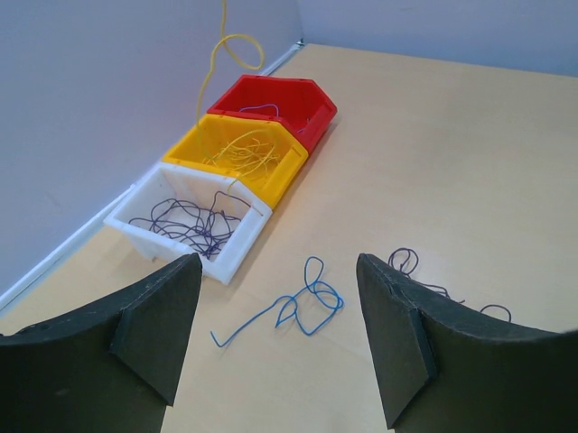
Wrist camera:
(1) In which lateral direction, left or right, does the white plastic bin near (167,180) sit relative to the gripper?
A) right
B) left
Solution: B
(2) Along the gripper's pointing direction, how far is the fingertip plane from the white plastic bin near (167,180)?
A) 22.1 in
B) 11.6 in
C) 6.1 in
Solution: B
